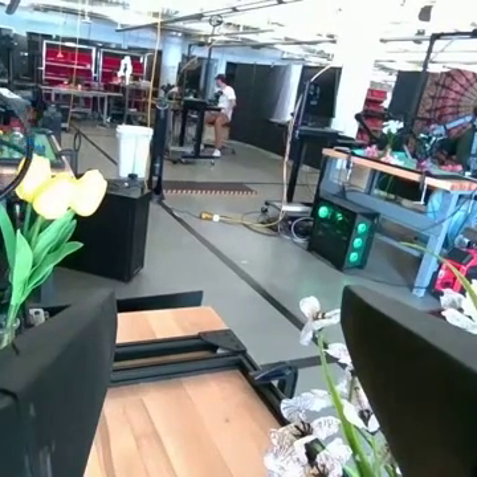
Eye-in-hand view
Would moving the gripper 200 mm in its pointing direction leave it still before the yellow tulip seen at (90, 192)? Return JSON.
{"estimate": true}

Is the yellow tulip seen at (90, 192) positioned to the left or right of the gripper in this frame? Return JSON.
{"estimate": "left"}

